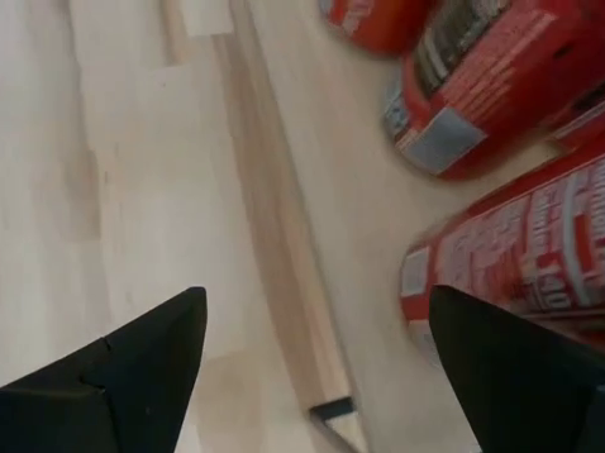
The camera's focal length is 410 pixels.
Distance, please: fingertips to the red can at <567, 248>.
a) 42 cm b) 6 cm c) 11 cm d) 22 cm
b
